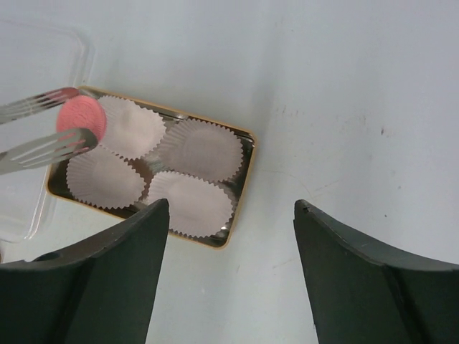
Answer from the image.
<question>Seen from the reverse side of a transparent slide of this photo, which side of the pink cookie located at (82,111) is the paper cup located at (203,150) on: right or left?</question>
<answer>Left.</answer>
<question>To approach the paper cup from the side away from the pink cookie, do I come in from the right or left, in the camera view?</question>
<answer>Right.</answer>
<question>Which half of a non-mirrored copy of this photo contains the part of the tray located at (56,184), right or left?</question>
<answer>Left.</answer>
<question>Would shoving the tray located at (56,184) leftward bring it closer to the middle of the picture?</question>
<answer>No.</answer>
